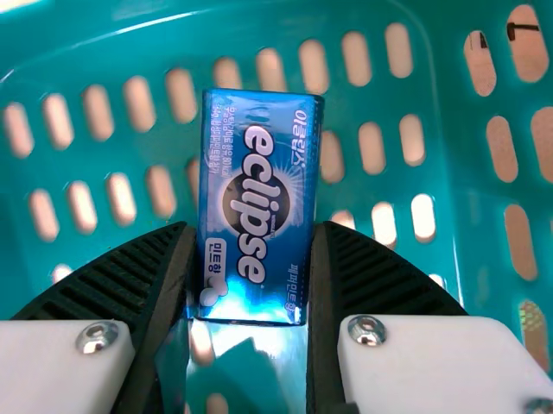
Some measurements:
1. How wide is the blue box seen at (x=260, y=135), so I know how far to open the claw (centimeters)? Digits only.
4
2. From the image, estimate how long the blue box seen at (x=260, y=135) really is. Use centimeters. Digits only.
8
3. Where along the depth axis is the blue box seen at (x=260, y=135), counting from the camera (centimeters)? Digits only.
11
